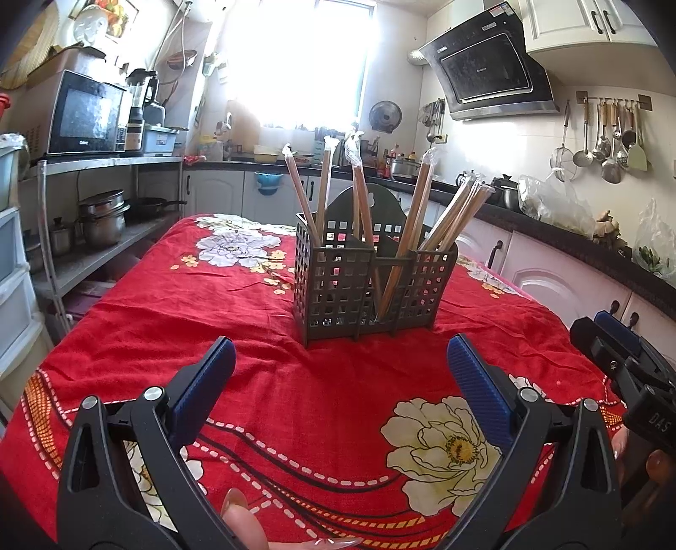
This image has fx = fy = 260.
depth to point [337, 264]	24 centimeters
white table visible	No
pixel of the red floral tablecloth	[262, 380]
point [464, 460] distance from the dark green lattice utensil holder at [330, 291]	20 centimeters
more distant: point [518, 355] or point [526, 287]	Point [526, 287]
